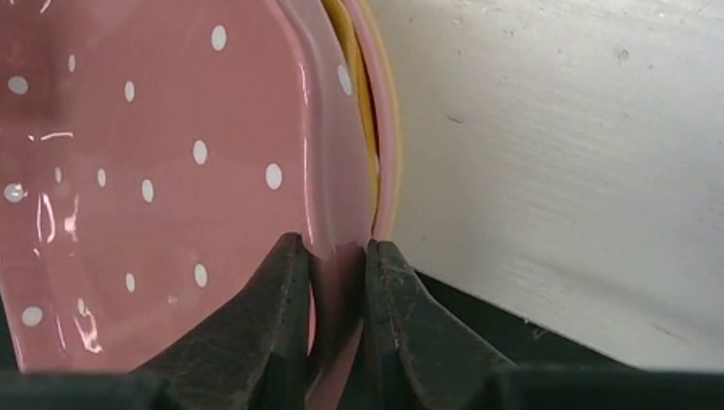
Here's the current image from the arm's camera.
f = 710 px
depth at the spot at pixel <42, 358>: 0.242 m
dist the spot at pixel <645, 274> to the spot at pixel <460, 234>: 0.061 m
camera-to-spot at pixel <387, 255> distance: 0.129 m
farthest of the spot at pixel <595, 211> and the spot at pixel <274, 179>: the spot at pixel <595, 211>
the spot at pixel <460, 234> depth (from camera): 0.249 m
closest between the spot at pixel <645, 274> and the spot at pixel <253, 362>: the spot at pixel <253, 362>
